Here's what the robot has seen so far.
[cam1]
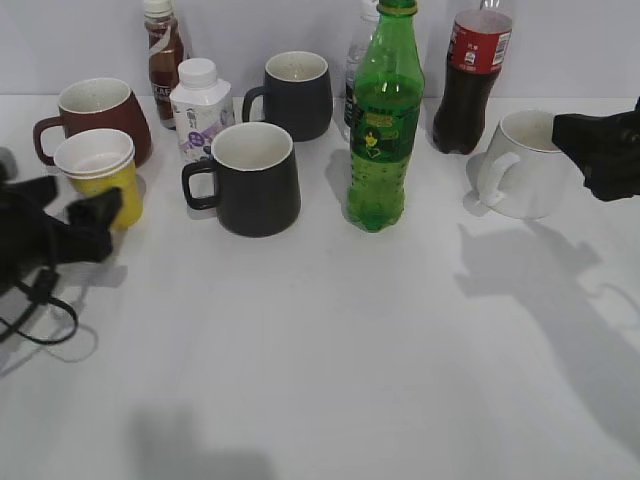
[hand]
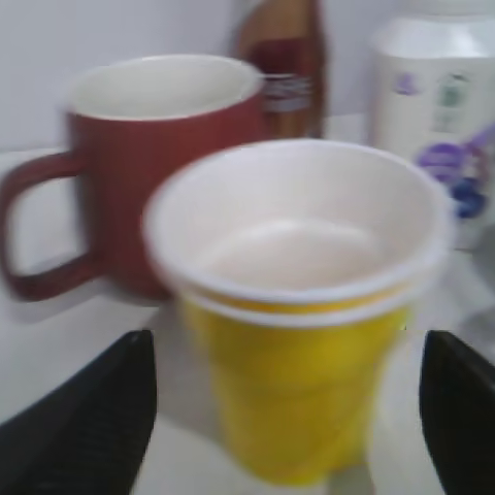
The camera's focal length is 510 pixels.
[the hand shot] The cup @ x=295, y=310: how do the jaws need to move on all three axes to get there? Right: 0.2 cm, up: 2.2 cm, back: 1.3 cm
